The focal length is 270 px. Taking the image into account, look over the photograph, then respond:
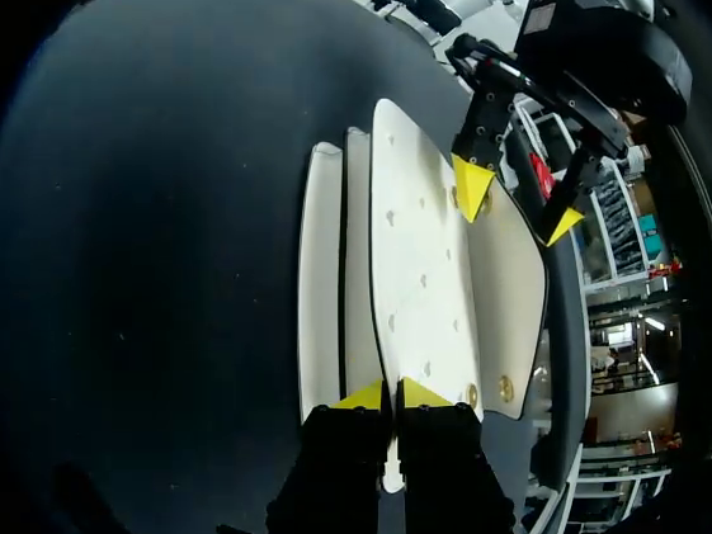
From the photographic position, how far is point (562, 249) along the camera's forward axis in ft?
2.781

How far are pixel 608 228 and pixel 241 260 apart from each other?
9.167 feet

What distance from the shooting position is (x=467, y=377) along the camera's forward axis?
0.153 m

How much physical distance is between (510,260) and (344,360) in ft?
0.401

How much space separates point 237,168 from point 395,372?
5.47 inches

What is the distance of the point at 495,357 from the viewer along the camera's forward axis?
6.22 inches

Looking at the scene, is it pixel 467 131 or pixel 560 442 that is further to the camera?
pixel 560 442

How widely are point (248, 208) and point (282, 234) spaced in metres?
0.025

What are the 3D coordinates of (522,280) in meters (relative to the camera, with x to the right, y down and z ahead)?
(0.104, 0.008, 0.146)

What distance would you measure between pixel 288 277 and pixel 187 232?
0.062m

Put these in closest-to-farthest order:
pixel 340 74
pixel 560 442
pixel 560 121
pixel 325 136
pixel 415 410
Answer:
1. pixel 415 410
2. pixel 325 136
3. pixel 340 74
4. pixel 560 442
5. pixel 560 121

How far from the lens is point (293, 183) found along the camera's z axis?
0.164 metres

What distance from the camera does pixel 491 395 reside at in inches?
6.18

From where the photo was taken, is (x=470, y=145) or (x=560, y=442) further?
(x=560, y=442)

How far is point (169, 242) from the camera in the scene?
11.0 cm

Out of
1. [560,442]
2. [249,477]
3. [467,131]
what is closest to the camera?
[249,477]

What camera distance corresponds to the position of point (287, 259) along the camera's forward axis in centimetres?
15.0

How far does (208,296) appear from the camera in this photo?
118 mm

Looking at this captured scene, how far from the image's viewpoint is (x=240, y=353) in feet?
0.396

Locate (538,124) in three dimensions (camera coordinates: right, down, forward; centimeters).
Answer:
(242.9, -203.0, 268.8)

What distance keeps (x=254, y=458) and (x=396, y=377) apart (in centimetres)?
8.9

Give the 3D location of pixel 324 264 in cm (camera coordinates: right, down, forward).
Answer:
(-1.9, -0.2, 15.6)

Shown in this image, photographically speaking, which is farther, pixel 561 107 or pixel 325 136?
pixel 325 136
